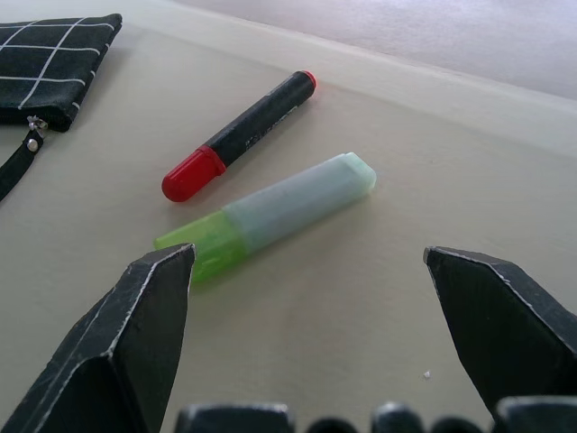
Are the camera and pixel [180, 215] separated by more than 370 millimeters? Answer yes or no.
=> no
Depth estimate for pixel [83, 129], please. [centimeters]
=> Pixel [83, 129] sits about 20.3 centimeters away.
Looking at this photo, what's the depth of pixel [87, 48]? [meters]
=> Somewhere near 0.230 meters.
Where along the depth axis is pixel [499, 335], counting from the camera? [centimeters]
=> Roughly 7.0 centimeters from the viewpoint.
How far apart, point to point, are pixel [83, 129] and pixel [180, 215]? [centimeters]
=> Somewhere around 9.1 centimeters.
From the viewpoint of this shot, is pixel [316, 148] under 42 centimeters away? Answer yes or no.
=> yes
